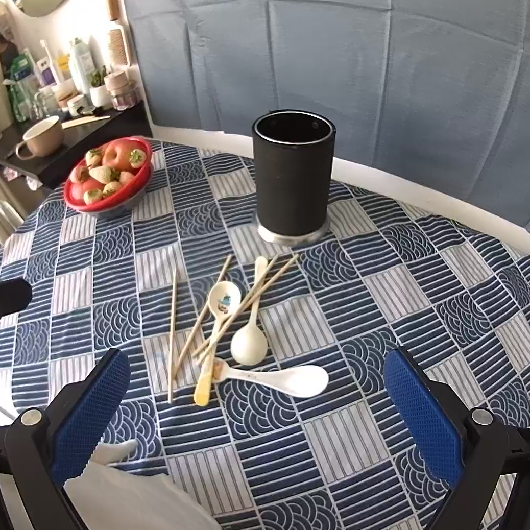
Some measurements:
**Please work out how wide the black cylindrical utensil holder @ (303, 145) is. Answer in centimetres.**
Just about 9.6 centimetres.

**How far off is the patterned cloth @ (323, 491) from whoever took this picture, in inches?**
9.7 inches, roughly.

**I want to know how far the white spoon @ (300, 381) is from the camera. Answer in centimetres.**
31.1 centimetres or so.

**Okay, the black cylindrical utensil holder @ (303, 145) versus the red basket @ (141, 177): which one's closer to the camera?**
The nearer one is the black cylindrical utensil holder.

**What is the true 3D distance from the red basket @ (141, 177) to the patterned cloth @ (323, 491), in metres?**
It comes to 0.499 metres.

